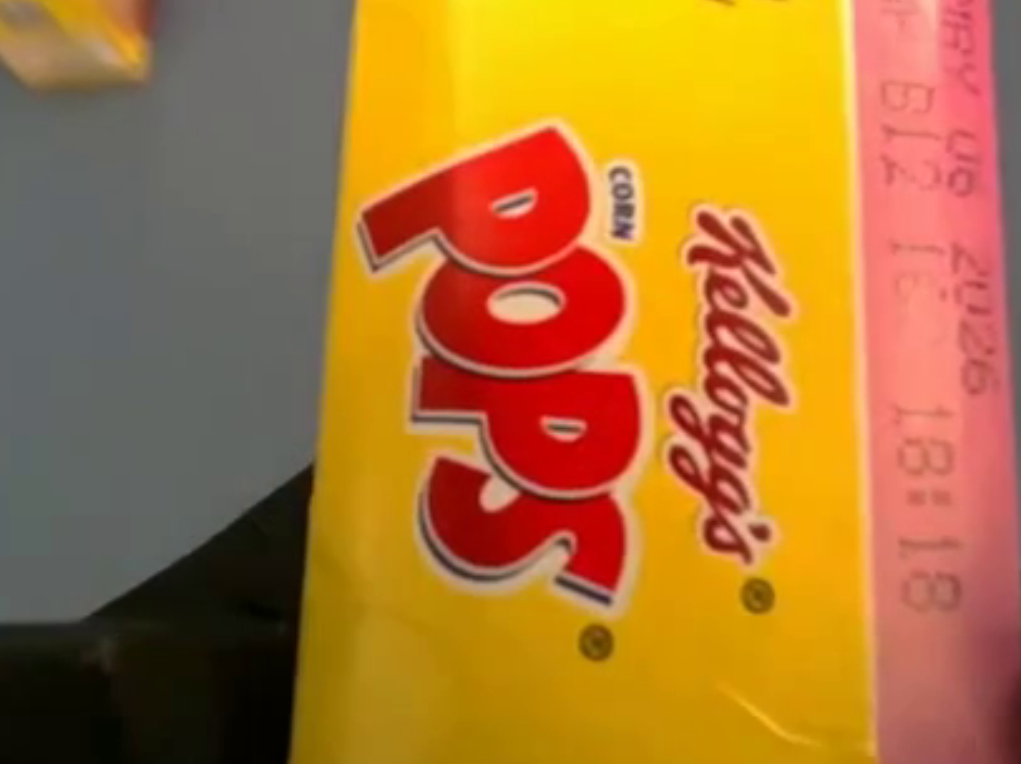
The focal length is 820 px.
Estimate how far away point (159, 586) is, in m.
0.06
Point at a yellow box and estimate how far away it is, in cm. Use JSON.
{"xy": [662, 546], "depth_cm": 5.5}
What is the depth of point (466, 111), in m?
0.06
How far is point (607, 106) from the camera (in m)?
0.06
